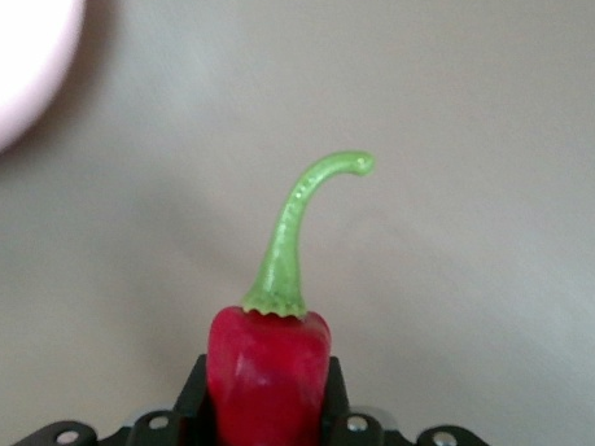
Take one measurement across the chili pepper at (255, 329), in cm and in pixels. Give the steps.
Actual span ≈ 3.3 cm
Edge pixels: (213, 322), (330, 343)
Apparent span = sqrt((330 - 213)^2 + (343 - 322)^2) = 119 px
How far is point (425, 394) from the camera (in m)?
0.27
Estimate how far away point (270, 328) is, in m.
0.13
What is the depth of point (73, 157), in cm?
26.3
